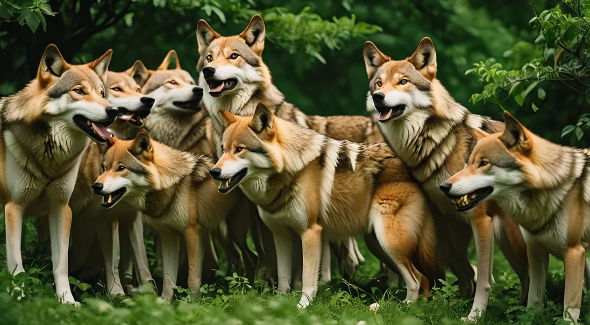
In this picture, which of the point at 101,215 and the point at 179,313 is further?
the point at 101,215

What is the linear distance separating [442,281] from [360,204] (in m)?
1.52

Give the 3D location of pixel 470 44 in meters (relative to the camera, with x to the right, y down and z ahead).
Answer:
(3.47, -2.33, 26.58)

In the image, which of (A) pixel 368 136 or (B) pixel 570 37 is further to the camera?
(A) pixel 368 136

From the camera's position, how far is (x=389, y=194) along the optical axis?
1406 centimetres

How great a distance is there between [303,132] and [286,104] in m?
1.79

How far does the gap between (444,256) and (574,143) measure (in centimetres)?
189

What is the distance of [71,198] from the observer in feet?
48.2

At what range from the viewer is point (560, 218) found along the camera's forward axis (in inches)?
470

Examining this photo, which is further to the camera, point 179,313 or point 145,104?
point 145,104

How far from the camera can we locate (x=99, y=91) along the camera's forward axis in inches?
531

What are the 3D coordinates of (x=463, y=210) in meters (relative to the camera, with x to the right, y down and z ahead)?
(1.49, 0.42, 11.90)

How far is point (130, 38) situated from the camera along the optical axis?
68.8 feet

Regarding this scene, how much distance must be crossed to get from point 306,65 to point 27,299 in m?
12.6

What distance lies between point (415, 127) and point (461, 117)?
1.91 feet

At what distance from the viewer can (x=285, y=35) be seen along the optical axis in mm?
18813

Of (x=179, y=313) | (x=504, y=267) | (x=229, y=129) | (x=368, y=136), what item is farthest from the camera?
(x=504, y=267)

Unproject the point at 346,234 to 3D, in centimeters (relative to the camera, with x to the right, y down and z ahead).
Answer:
(56, 79, 1463)

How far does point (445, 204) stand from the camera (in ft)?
45.7

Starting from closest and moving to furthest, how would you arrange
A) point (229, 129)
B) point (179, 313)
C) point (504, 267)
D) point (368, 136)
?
point (179, 313)
point (229, 129)
point (368, 136)
point (504, 267)

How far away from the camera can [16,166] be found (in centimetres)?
1312

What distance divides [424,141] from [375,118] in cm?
153

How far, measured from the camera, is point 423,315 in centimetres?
1258
